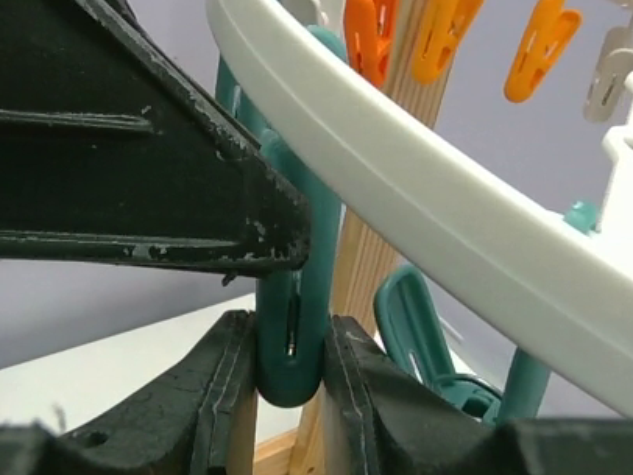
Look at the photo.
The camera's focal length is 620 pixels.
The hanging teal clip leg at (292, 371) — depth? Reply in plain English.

The hanging teal clip leg at (292, 371) sits 12.1 cm from the camera.

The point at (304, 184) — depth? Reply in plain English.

The point at (304, 184) sits 11.3 cm from the camera.

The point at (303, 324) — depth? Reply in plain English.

The point at (303, 324) sits 11.9 cm from the camera.

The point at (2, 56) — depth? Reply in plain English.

The point at (2, 56) sits 10.3 cm from the camera.

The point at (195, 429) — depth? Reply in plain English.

The point at (195, 429) sits 7.9 cm from the camera.

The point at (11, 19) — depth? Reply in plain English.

The point at (11, 19) sits 10.4 cm from the camera.

